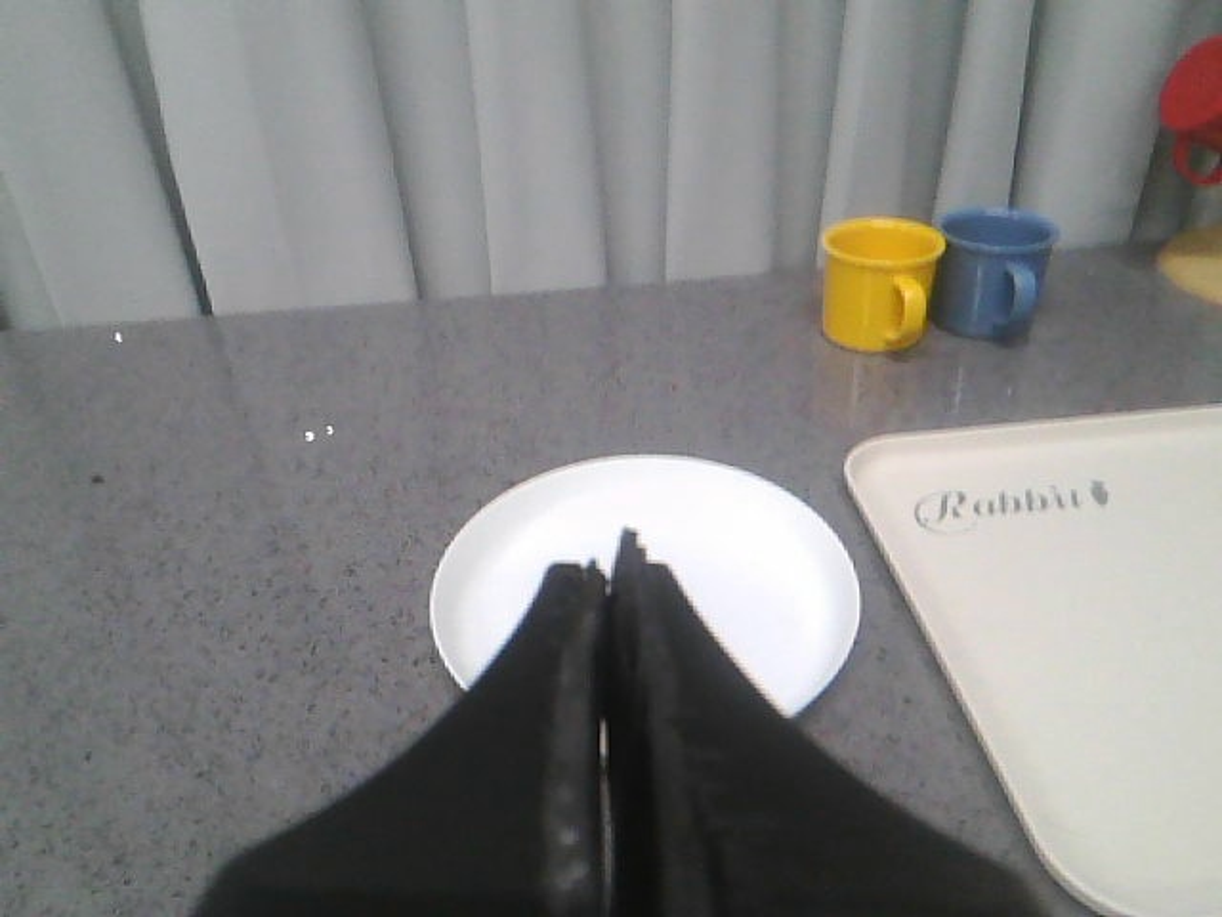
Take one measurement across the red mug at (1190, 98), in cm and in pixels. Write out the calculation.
True size ≈ 9.0 cm
Opposite edges: (1190, 48), (1190, 180)
Apparent size = 180 − 48 = 132 px
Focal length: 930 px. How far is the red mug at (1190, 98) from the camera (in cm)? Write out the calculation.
Distance = focal length × true size ÷ apparent size = 930 × 9.0 ÷ 132 = 63.4 cm
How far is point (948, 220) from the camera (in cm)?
63.5
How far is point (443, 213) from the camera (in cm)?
69.0
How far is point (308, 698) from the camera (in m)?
0.391
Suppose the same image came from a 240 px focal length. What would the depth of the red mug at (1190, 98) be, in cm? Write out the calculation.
Distance = focal length × true size ÷ apparent size = 240 × 9.0 ÷ 132 = 16.4 cm
